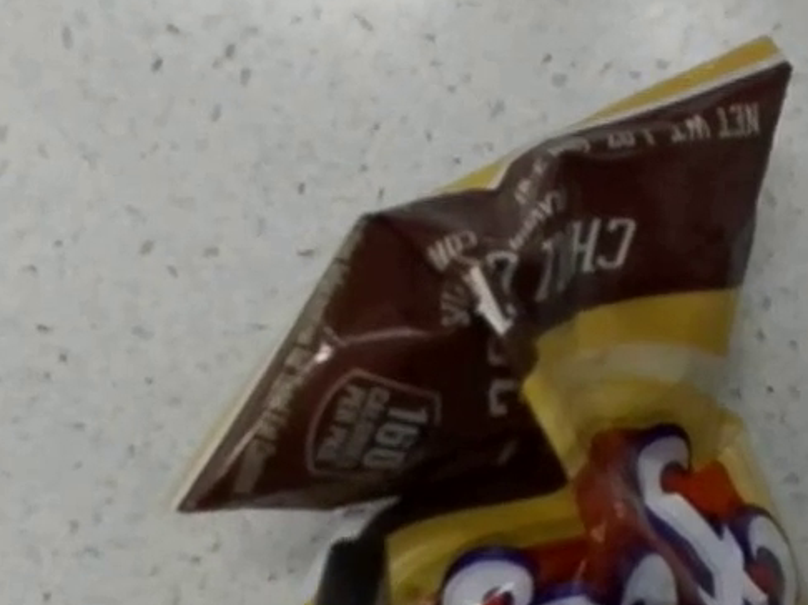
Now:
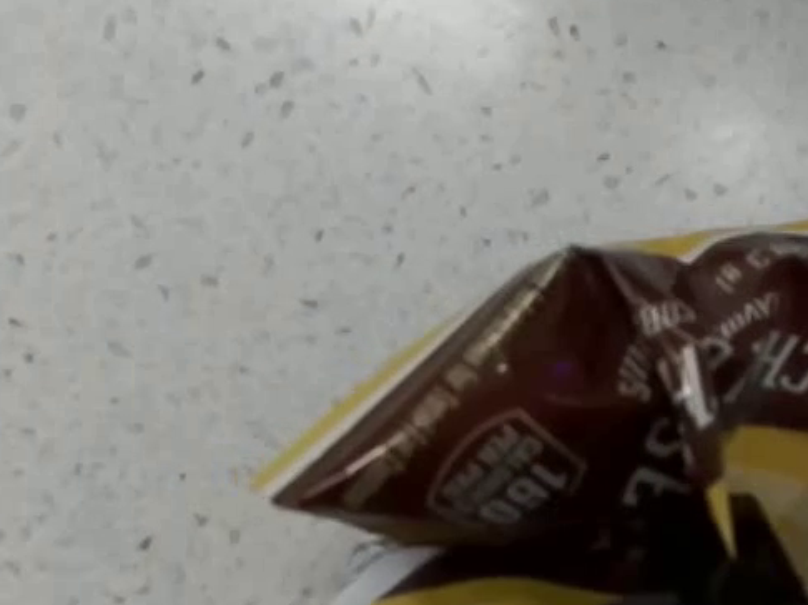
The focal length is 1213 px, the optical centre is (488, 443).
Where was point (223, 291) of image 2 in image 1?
[225, 259]
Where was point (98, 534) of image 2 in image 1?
[162, 504]
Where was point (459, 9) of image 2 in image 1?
out of view
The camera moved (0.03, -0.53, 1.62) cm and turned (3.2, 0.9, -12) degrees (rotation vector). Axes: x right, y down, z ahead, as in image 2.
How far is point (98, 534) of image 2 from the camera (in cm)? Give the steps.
In image 1: (162, 504)
Lens distortion: small
Corrected for the turn = (162, 504) rotated by (-3.2, -0.9, 12) degrees = (128, 500)
Disparity in y = 500 − 534 = -34 px
Pixels from centre = 500 − 443 = 57 px
Depth = (focal length × move down − pixels from centre × move ahead) ÷ disparity = (1213 × (-0.53) − 57 × 1.62) ÷ (-34) = (-642.89 − 92.34) ÷ (-34) = -735.23 ÷ (-34) = 21.6 cm
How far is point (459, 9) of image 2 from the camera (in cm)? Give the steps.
In image 1: out of view, so can't triangulate
Estimated depth ≈ 21.7 cm
